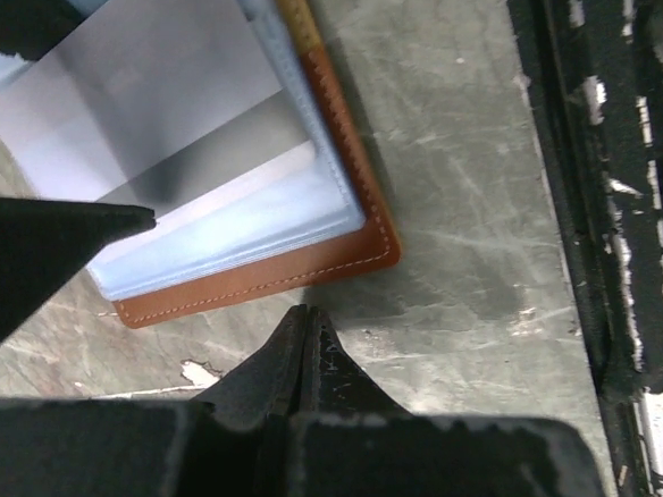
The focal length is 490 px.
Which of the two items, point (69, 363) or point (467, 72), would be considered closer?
point (467, 72)

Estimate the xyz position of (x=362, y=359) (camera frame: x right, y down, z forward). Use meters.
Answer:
(0.010, 0.035, 0.154)

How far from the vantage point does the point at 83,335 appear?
0.626 feet

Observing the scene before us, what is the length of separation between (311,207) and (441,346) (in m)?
0.056

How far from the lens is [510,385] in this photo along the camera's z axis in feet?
0.463

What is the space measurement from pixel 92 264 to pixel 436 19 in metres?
0.125

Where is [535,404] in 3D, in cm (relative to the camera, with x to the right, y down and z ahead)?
(6.0, 4.6, 14.2)

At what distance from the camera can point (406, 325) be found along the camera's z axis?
143 mm

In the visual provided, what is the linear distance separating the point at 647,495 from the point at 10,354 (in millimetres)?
246

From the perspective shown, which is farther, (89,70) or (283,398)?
(89,70)

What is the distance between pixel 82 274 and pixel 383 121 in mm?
123

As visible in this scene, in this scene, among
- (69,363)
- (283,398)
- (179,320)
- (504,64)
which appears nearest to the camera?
(283,398)

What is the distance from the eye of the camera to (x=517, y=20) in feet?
0.340

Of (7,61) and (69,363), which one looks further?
(69,363)

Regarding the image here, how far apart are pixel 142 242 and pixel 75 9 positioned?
0.063 meters

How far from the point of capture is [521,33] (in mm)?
104

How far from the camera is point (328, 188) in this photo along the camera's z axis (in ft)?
0.410

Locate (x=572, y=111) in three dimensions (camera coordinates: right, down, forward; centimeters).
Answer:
(5.3, -3.0, 10.7)

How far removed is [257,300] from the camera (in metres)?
0.156

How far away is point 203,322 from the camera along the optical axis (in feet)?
0.550

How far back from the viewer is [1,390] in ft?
0.744

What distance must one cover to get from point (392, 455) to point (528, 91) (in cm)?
9.9

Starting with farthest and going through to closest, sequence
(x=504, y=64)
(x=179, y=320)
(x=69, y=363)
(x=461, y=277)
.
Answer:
1. (x=69, y=363)
2. (x=179, y=320)
3. (x=461, y=277)
4. (x=504, y=64)
